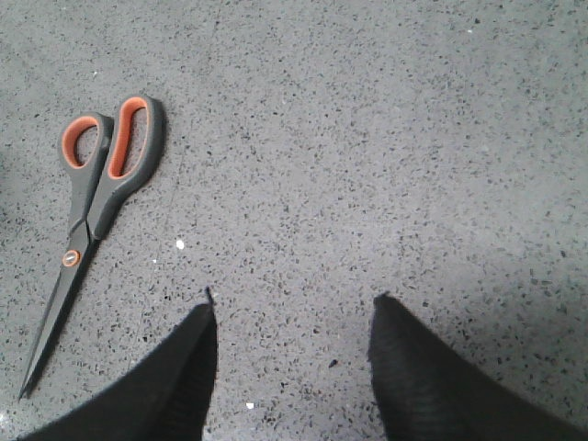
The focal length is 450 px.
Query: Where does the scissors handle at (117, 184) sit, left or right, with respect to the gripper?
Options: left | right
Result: left
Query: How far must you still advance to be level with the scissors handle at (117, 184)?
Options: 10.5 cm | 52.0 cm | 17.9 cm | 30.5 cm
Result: 17.9 cm
